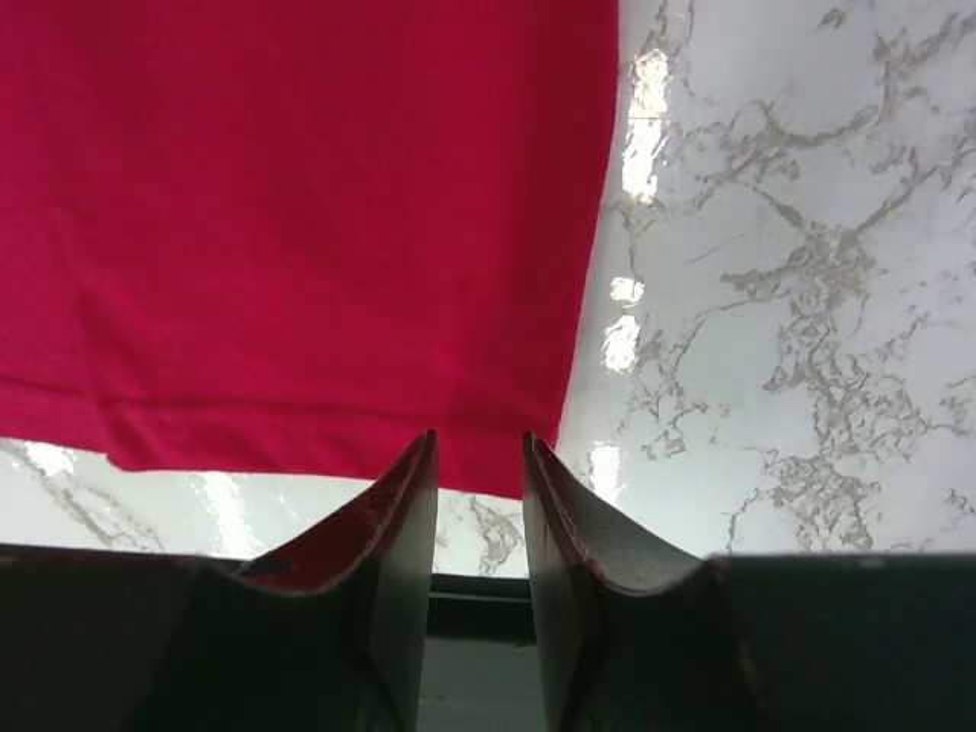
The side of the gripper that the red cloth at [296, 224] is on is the left.
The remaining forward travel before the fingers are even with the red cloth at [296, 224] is 4.3 centimetres.
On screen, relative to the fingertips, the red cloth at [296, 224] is higher.
